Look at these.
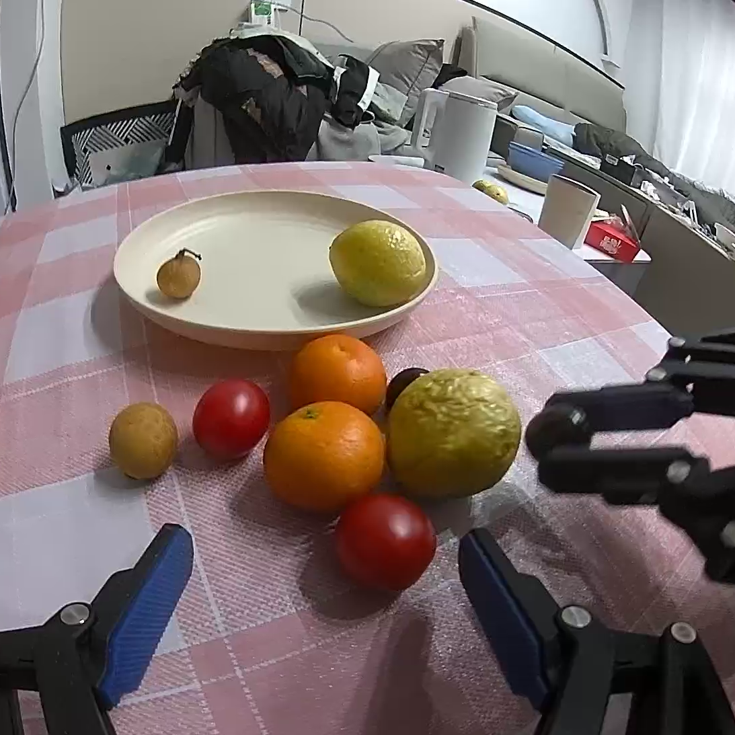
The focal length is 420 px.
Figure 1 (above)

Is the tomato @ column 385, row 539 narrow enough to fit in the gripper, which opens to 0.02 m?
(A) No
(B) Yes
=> (A) No
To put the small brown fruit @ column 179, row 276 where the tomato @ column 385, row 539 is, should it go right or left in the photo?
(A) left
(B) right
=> (B) right
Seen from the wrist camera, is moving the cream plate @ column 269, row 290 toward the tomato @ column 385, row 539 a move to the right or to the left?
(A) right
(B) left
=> (A) right
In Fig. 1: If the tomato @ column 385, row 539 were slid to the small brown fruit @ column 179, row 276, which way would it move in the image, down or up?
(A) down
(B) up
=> (B) up
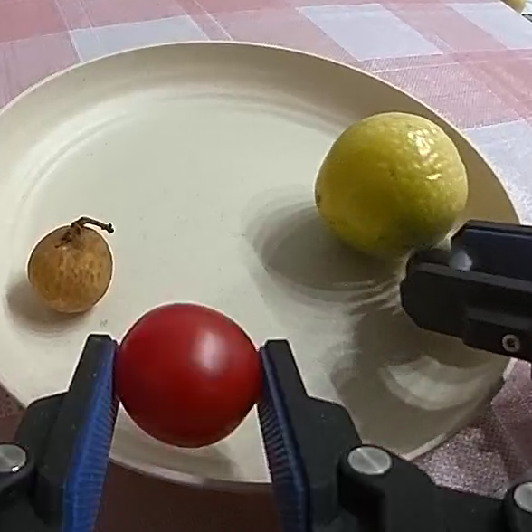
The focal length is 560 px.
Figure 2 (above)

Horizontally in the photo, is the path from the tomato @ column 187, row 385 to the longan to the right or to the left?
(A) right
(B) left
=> (B) left
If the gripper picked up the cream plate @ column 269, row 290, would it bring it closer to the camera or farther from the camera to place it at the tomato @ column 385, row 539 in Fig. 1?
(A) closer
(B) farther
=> (A) closer
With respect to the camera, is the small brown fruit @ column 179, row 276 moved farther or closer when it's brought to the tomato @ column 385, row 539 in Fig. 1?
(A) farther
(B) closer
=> (B) closer
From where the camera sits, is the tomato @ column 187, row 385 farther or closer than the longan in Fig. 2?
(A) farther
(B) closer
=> (B) closer
